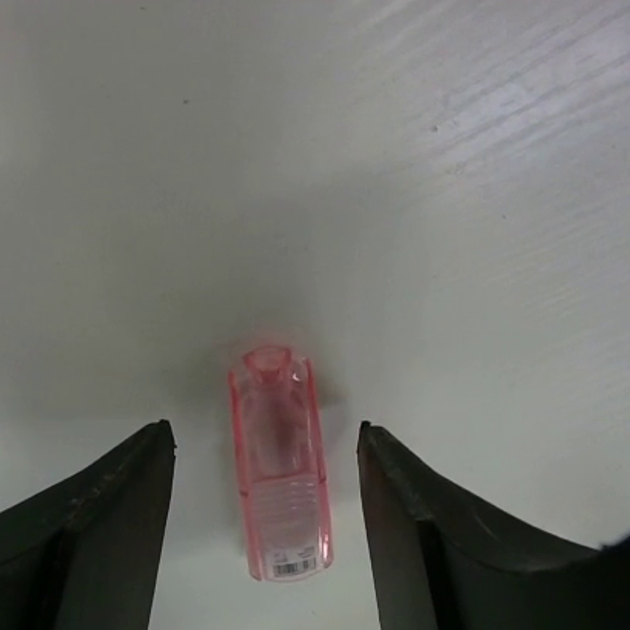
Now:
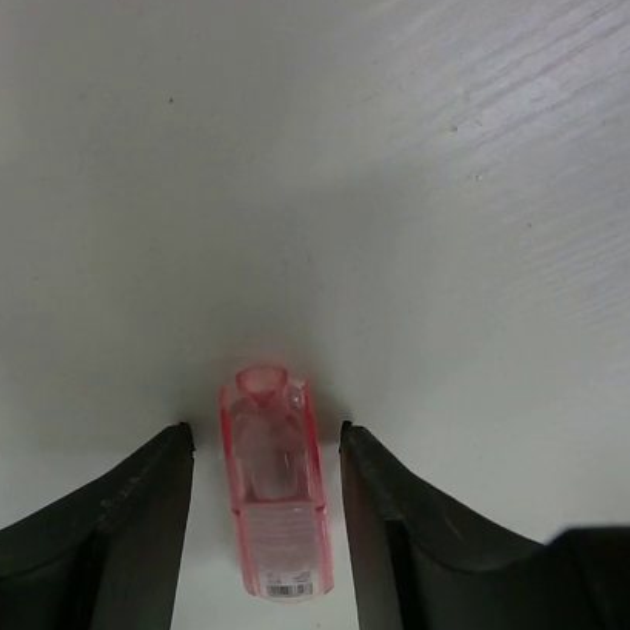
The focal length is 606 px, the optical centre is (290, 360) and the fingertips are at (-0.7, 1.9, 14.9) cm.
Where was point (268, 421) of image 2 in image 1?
[275, 397]
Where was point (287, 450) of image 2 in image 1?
[292, 424]
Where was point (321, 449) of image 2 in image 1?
[321, 421]
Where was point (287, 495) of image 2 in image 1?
[291, 469]
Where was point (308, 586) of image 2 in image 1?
[312, 560]
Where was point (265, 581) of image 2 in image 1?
[272, 561]
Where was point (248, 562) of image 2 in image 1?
[254, 545]
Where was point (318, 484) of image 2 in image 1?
[320, 456]
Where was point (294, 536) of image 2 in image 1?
[299, 511]
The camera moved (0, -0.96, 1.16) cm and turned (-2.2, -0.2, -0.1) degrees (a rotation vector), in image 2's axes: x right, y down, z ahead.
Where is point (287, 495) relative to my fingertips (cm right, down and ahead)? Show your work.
Match in image 1: (291, 469)
Lens distortion: small
Corrected for the turn = (291, 469) rotated by (2.2, 0.2, 0.1) degrees = (293, 445)
Parallax in y = 445 - 495 = -50 px
Pixels from centre = 445 - 360 = 85 px
Depth = (focal length * move down - pixels from centre * move ahead) / parallax = (606 * (-0.96) - 85 * 1.16) / (-50) = (-581.76 - 98.6) / (-50) = -680.36 / (-50) = 13.6 cm
Right of the camera = (x - centre x) * depth / focal length = (287 - 290) * 13.6 / 606 = -0.1 cm
Down from the camera = (y - centre y) * depth / focal length = (495 - 360) * 13.6 / 606 = 3.0 cm
Offset = (right, down, depth) - fingertips = (-0.1, 3.0, 13.6) - (-0.7, 1.9, 14.9) = (0.6, 1.1, -1.3) cm
Between the fingers? yes
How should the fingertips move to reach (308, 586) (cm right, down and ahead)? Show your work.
Match in image 1: (312, 560)
Lens distortion: small
Corrected for the turn = (312, 560) rotated by (2.2, 0.2, 0.1) degrees = (314, 535)
Parallax in y = 535 - 586 = -51 px
Pixels from centre = 535 - 360 = 175 px
Depth = (focal length * move down - pixels from centre * move ahead) / parallax = (606 * (-0.96) - 175 * 1.16) / (-51) = (-581.76 - 203) / (-51) = -784.76 / (-51) = 15.4 cm
Right of the camera = (x - centre x) * depth / focal length = (308 - 290) * 15.4 / 606 = 0.5 cm
Down from the camera = (y - centre y) * depth / focal length = (586 - 360) * 15.4 / 606 = 5.7 cm
Offset = (right, down, depth) - fingertips = (0.5, 5.7, 15.4) - (-0.7, 1.9, 14.9) = (1.2, 3.8, 0.5) cm
Between the fingers? no
